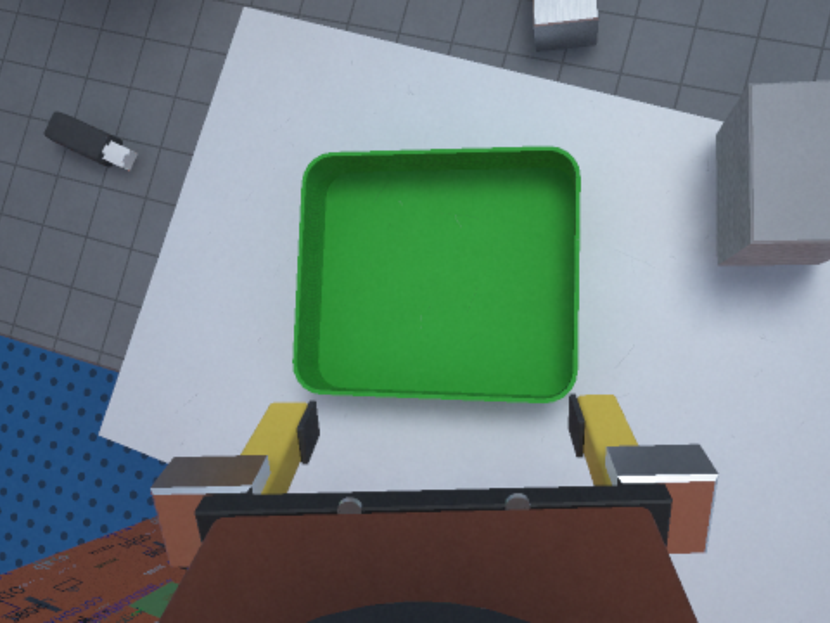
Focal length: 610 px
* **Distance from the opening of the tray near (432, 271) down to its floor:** 1.1 inches
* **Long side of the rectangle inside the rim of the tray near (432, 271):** 5.5 inches
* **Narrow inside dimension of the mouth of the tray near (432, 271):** 4.8 inches
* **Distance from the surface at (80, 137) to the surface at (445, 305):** 9.6 inches
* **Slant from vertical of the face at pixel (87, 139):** 89°
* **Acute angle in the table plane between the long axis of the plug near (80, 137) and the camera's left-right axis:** 26°
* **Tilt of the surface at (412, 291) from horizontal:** 0°
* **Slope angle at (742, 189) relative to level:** 89°
